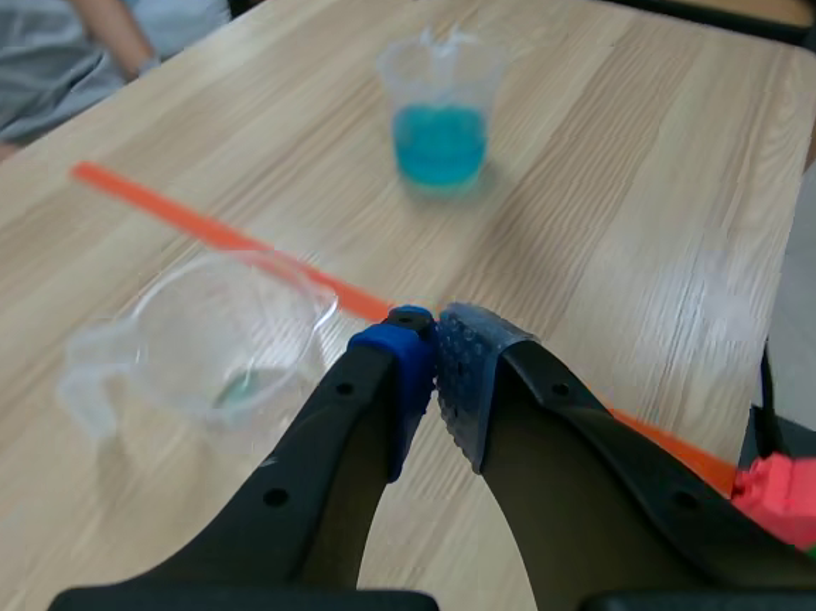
<question>How wide do my fingers need to spread to hold the cup at (449, 154)?</question>
<answer>3.1 inches</answer>
<question>Along its longest axis, how long is the cup at (449, 154)?</question>
<answer>4.5 inches</answer>
